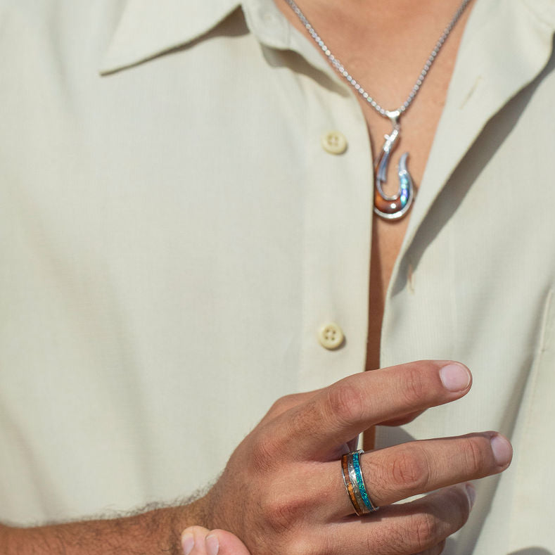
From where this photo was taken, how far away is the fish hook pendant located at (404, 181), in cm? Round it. 59 centimetres
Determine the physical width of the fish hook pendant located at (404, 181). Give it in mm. 15 millimetres
